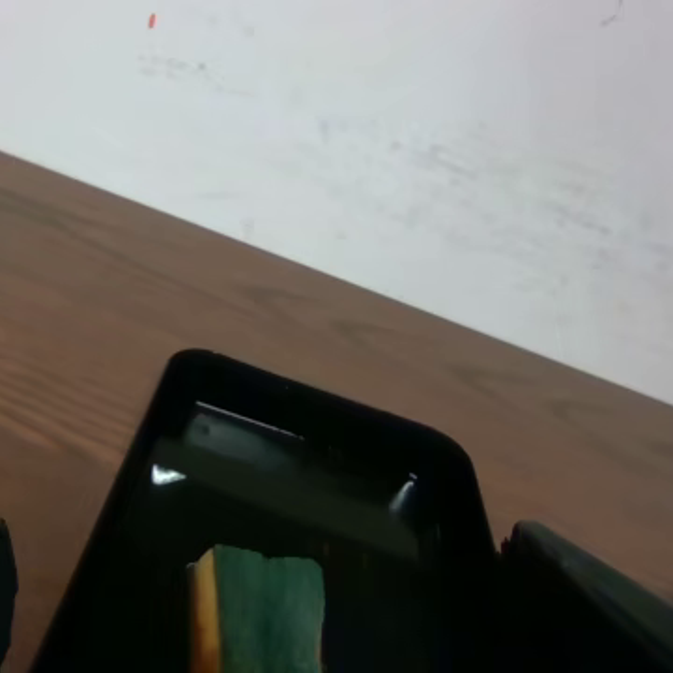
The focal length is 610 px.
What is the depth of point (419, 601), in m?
0.308
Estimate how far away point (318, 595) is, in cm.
25.5
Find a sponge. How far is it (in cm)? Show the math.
Pixel: (258, 608)
Edge pixels: (189, 608), (324, 608)
Size in the image = 324 − 189 = 135 px
Physical size ≈ 5.6 cm
Distance from the camera = focal length × physical size / size in the image = 610 × 5.6 / 135 = 25.3 cm
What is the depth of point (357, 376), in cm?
46.7
